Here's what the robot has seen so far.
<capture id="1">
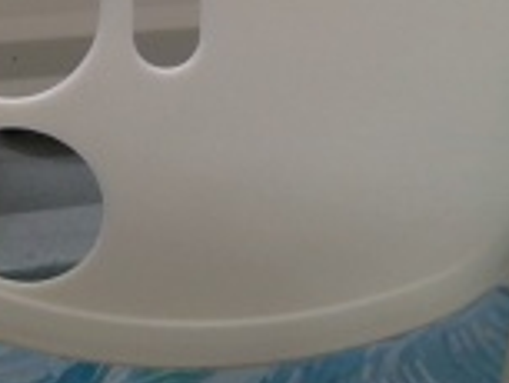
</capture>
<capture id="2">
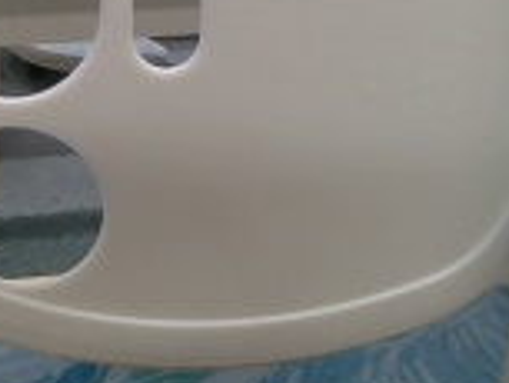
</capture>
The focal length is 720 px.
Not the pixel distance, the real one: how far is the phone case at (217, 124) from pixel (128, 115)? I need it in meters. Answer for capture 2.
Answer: 0.009 meters.
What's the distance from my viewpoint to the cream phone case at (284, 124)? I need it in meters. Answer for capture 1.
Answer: 0.074 meters.
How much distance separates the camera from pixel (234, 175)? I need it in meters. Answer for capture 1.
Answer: 0.076 meters.
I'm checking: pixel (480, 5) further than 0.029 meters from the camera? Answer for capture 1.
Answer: Yes.
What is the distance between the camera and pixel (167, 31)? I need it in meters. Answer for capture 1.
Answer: 1.321 meters.
